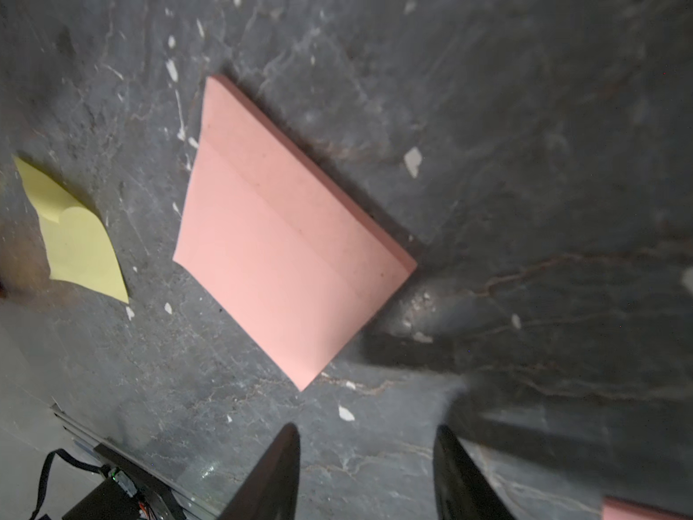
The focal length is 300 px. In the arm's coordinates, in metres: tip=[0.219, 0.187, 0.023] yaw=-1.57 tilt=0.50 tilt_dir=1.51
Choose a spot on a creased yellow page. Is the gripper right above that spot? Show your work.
Creased yellow page: pixel (81, 254)
Going straight down, the gripper lands at: (394, 396)
Gap right in the picture ≈ -0.215 m
Gap up in the picture ≈ 0.012 m
Picture right, in the arm's axes = (cos(yaw), sin(yaw)) = (cos(-1.57), sin(-1.57)) = (0.001, -1.000)
Picture up, in the arm's axes = (-sin(yaw), cos(yaw)) = (1.000, 0.001)
Move = gap right × picture right + gap up × picture up = -0.215 × (0.001, -1.000) + 0.012 × (1.000, 0.001) = (0.012, 0.215) m
New position = tip + move = (0.219, 0.187) + (0.012, 0.215) = (0.231, 0.402) m
Length of the move = √(0.012² + 0.215²) = 0.215 m
Lined up (within 0.02 m)? 0.215 ≥ 0.02, so no
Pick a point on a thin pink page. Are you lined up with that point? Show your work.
Thin pink page: pixel (283, 249)
Going straight down, the gripper lands at: (394, 396)
Gap right in the picture ≈ -0.040 m
Gap up in the picture ≈ 0.049 m
Picture right, in the arm's axes = (cos(yaw), sin(yaw)) = (cos(-1.57), sin(-1.57)) = (0.001, -1.000)
Picture up, in the arm's axes = (-sin(yaw), cos(yaw)) = (1.000, 0.001)
Move = gap right × picture right + gap up × picture up = -0.040 × (0.001, -1.000) + 0.049 × (1.000, 0.001) = (0.049, 0.040) m
New position = tip + move = (0.219, 0.187) + (0.049, 0.040) = (0.268, 0.227) m
Length of the move = √(0.049² + 0.040²) = 0.063 m
Lined up (within 0.02 m)? 0.063 ≥ 0.02, so no
